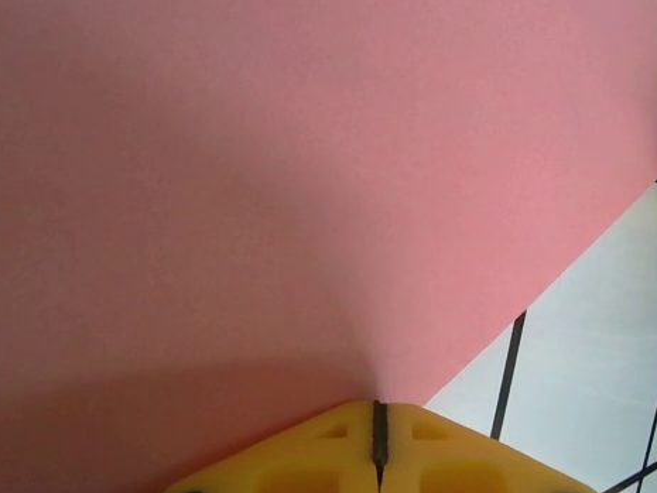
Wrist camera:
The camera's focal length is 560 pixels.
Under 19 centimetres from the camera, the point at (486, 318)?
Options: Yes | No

Yes

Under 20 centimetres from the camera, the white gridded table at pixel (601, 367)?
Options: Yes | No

Yes

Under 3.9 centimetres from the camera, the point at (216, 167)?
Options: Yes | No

No

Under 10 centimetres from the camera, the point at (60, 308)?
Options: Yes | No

Yes

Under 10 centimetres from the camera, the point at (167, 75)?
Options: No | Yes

Yes

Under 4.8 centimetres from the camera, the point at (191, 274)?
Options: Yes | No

No

